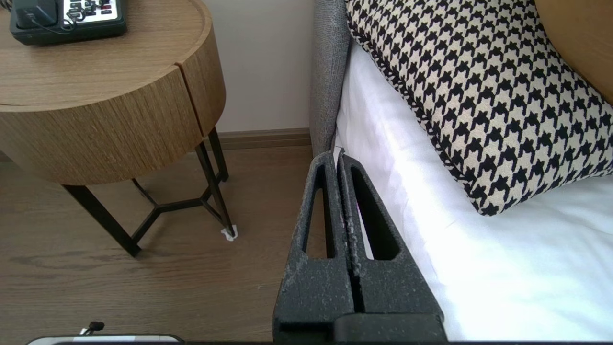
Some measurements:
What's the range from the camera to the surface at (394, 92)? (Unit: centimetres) Approximately 33.8 cm.
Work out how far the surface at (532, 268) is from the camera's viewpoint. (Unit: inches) Approximately 8.9 in.
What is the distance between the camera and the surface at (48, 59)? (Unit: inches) Approximately 16.7 in.
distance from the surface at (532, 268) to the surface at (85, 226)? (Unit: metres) Approximately 1.105 m.
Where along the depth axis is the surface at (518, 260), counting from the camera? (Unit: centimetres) Approximately 22.9 cm.
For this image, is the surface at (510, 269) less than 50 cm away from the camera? Yes.
